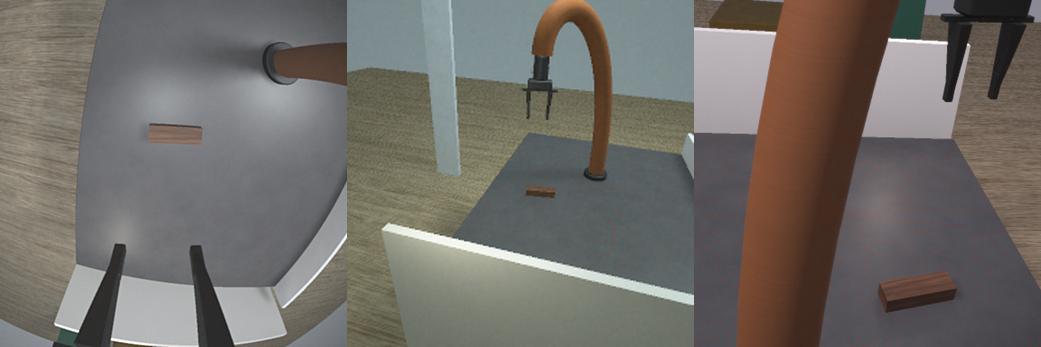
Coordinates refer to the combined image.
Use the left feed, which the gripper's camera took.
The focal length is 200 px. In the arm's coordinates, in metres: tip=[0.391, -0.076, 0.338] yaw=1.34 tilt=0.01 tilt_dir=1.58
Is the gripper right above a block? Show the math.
Block: pixel (175, 134)
Going straight down, the gripper lands at: (158, 143)
Gap right in the image ≈ 0.030 m
Gap up in the image ≈ 0.025 m
Image right, in the arm's axes = (cos(yaw), sin(yaw)) = (cos(1.34), sin(1.34)) = (0.229, 0.973)
Image up, in the arm's axes = (-sin(yaw), cos(yaw)) = (-0.973, 0.229)
Move = gap right * image right + gap up * image up = 0.030 * (0.229, 0.973) + 0.025 * (-0.973, 0.229) = (-0.017, 0.035) m
Target = tip + move = (0.391, -0.076) + (-0.017, 0.035) = (0.374, -0.041) m
Length of the move = sqrt((-0.017)^2 + 0.035^2) = 0.039 m
Lined up (within 0.02 m)? 0.039 >= 0.02, so no
